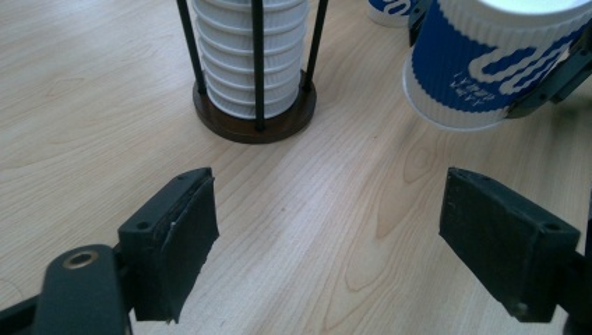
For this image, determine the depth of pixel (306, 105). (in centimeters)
Close to 26 centimeters.
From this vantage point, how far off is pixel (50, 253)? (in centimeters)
18 centimeters, roughly.
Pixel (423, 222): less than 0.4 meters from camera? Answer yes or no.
Yes.
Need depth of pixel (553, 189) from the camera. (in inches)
10 inches from the camera.
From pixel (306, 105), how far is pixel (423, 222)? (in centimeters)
~13 centimeters
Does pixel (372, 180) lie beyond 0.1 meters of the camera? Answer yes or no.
Yes.
